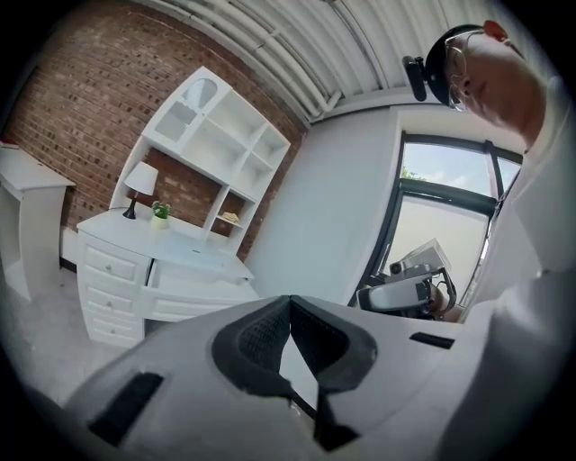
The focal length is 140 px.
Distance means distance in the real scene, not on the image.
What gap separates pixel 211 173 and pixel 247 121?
633 millimetres

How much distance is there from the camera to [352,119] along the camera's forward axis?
1.21 meters

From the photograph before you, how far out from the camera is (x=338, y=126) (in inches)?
51.53

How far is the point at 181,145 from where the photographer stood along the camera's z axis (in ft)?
2.11

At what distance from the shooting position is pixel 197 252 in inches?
30.07

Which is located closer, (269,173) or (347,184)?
(347,184)

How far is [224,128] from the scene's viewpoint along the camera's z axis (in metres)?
0.95

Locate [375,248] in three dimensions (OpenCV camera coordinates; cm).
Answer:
(68.5, 14.9, 94.5)

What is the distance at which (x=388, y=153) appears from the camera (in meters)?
0.85

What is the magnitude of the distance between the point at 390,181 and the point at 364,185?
0.22 metres

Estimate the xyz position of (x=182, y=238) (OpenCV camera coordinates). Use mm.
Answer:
(-763, 60, 842)

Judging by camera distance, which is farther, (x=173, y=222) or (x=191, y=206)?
(x=191, y=206)

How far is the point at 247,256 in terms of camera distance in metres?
1.58

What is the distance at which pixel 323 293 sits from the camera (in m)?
0.88

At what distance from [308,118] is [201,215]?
1.66 metres

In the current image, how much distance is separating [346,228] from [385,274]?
516 mm

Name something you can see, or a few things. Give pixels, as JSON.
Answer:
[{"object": "desk", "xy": [162, 261]}]

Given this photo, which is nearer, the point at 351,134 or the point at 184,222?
the point at 184,222
